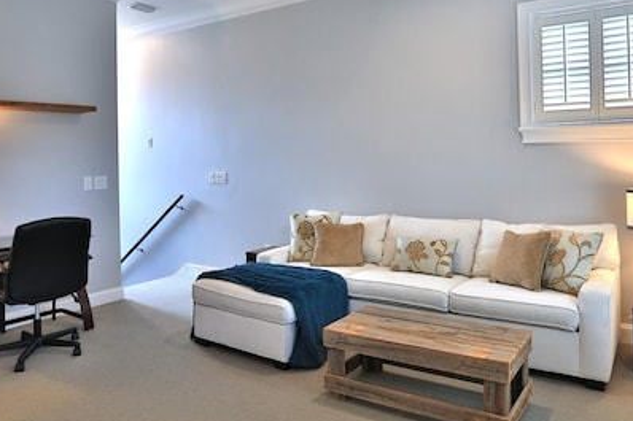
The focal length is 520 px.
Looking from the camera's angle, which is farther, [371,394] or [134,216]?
[134,216]

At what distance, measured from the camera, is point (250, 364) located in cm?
357

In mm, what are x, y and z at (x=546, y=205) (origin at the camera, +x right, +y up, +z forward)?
(1774, 43, 3946)

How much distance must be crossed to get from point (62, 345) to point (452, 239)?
9.62ft

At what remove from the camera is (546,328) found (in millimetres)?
3152

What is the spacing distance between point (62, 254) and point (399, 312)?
231 centimetres

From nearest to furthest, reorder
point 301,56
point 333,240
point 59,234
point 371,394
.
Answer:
1. point 371,394
2. point 59,234
3. point 333,240
4. point 301,56

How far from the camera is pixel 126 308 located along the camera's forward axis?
4905mm

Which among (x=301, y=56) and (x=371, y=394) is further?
(x=301, y=56)

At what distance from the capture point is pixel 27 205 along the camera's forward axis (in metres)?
4.54

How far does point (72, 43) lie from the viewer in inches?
187

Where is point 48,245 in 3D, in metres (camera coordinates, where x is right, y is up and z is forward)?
(-1.78, -0.22, 3.53)

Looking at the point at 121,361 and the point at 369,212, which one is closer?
the point at 121,361

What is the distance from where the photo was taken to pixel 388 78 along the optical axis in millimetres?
4605

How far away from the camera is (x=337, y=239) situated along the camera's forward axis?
14.3 feet

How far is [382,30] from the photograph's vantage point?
15.1 ft

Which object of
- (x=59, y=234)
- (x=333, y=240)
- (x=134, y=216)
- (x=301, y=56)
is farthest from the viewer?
(x=134, y=216)

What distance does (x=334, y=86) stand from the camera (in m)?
4.96

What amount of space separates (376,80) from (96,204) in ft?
9.63

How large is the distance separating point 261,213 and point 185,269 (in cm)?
134

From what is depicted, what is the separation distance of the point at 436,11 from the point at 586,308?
8.72 ft

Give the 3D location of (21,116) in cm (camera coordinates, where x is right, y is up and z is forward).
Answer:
(-252, 81, 444)

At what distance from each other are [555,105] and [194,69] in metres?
4.02
